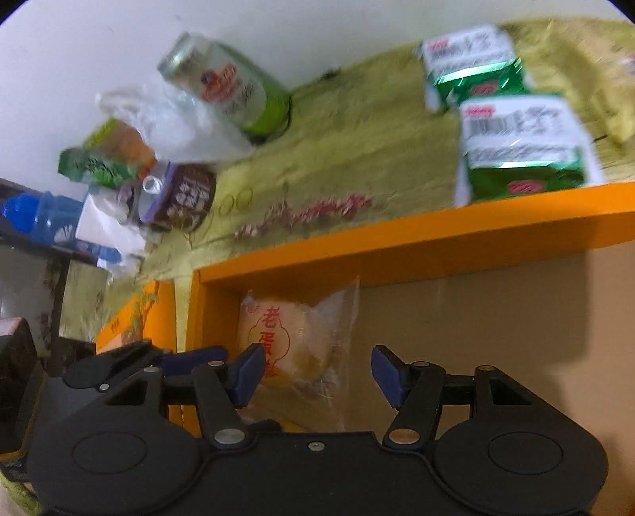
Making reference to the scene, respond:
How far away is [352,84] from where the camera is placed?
0.889 feet

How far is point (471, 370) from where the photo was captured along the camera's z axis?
6.14 inches

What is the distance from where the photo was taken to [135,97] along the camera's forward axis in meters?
0.247

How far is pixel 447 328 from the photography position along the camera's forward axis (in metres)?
0.171

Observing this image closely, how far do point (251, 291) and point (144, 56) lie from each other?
1.064 feet

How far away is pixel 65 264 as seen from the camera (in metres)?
0.795

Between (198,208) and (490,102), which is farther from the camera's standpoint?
(198,208)

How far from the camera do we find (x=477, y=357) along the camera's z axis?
15.5 centimetres

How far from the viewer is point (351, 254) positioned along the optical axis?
6.57 inches

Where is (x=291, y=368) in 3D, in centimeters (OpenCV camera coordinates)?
(-1.8, 6.0, 19.3)

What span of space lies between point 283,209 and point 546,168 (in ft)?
0.764

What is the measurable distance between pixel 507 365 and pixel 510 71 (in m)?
0.202

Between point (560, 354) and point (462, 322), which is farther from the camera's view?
point (462, 322)

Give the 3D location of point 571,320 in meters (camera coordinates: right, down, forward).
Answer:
(0.144, 0.024, 0.122)

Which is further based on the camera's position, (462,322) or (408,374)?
(462,322)

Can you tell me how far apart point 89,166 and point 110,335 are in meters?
0.354

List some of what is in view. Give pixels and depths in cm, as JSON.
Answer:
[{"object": "green packets", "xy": [520, 146], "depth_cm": 13.1}]

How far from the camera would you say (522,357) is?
13.8cm
